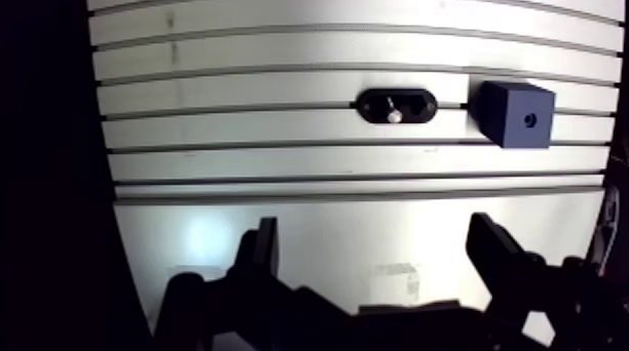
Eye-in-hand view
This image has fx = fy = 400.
Checking: how far is the bolt located at (393, 107) from my camera right now? Use cm. Roughly is fine. Leave out the unit.
Answer: 48
Give me the depth of the black holder located at (420, 106). Use cm. Roughly is fine. Leave out the unit.
Answer: 49
I want to know how far the tabletop located at (282, 46) is from the camera. Use cm. Roughly is fine. Leave out the unit.
Answer: 47
i need the depth for the spot at pixel (396, 149)
Use cm. Roughly is fine. Leave out the unit.
Answer: 52
From the camera's point of view, is the spot at pixel (435, 55) or the spot at pixel (363, 261) farther away?
Answer: spot at pixel (363, 261)
